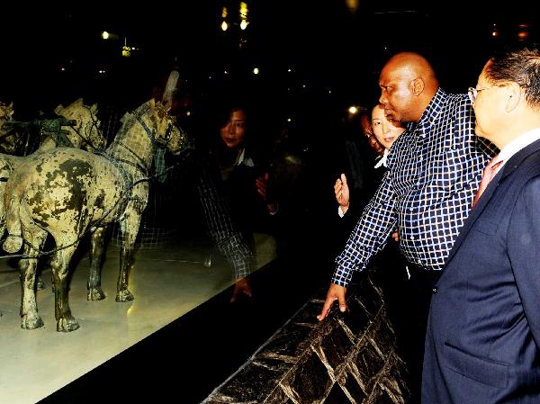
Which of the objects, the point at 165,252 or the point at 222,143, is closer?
the point at 222,143

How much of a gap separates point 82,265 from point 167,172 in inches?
70.8

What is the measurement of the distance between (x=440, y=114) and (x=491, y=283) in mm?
1380

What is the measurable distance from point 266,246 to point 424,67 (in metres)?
3.58

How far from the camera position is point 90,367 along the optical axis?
3082mm

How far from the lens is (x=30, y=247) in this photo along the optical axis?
11.4ft

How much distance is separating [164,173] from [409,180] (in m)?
2.20

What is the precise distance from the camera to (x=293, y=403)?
8.57 feet

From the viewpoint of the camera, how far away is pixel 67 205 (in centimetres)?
325

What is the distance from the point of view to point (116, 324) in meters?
3.80

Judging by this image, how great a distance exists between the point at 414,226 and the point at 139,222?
2.55 meters

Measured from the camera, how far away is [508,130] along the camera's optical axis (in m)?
1.62

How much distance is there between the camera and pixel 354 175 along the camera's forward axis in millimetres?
6289

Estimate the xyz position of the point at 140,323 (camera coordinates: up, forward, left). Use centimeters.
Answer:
(-100, 386, 107)

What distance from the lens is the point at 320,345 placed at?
320 cm

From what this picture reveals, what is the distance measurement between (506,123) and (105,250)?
13.8ft

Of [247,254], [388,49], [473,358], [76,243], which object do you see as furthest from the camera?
[388,49]

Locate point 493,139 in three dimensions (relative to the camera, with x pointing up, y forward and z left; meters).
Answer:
(0.23, 1.69, -0.81)

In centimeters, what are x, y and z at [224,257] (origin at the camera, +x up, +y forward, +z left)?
(-66, 555, 54)

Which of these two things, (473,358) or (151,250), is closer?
(473,358)

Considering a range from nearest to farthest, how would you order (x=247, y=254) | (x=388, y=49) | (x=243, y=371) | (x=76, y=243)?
(x=243, y=371)
(x=76, y=243)
(x=247, y=254)
(x=388, y=49)

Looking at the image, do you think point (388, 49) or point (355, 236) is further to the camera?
point (388, 49)

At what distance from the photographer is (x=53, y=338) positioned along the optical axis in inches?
136
